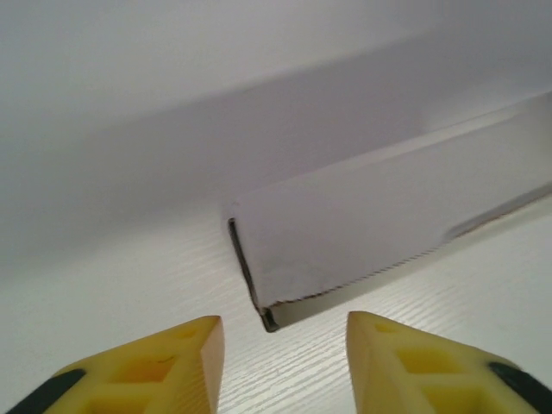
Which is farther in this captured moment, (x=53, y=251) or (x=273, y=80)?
(x=273, y=80)

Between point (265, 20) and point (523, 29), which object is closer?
point (265, 20)

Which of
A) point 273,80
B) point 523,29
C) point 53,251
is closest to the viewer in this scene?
point 53,251

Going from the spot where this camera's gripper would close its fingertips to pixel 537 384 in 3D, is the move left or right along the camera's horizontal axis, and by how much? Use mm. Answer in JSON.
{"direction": "right", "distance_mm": 43}

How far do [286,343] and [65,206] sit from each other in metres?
0.151

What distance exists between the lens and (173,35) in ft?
0.660

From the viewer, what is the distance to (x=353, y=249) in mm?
215

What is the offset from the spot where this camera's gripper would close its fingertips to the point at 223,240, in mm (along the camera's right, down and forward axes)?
(-31, -15, 109)

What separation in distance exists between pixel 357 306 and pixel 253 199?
95mm

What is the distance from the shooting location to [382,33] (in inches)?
8.94

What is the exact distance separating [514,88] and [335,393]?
9.79 inches

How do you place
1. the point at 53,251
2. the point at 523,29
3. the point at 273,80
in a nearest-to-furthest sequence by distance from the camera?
the point at 53,251
the point at 273,80
the point at 523,29

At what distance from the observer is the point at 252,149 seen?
207 mm

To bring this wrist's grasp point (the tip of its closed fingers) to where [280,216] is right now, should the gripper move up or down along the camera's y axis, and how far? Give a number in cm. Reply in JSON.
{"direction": "up", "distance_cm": 2.9}

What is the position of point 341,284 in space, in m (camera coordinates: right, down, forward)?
(0.043, 0.048, 0.212)

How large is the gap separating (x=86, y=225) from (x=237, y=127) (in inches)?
4.06

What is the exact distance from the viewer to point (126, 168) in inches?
7.60

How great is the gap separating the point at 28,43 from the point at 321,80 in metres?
0.170

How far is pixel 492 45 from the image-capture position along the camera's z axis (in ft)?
0.798

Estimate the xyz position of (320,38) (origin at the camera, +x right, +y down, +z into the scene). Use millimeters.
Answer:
(31, -110, 219)

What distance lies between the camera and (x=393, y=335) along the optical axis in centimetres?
7.5

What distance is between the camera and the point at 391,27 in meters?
0.229

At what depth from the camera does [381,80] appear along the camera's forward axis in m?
0.225

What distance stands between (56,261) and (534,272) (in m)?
0.313

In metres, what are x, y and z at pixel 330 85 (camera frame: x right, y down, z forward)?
(0.037, -0.078, 0.218)

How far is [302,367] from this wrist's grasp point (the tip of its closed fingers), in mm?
132
